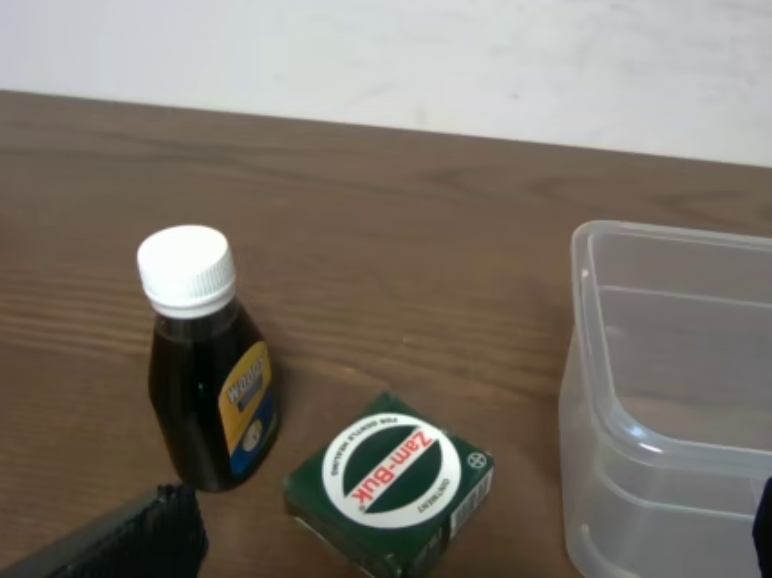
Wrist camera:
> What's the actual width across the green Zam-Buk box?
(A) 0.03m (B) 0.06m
B
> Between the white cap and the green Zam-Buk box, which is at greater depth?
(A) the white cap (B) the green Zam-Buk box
B
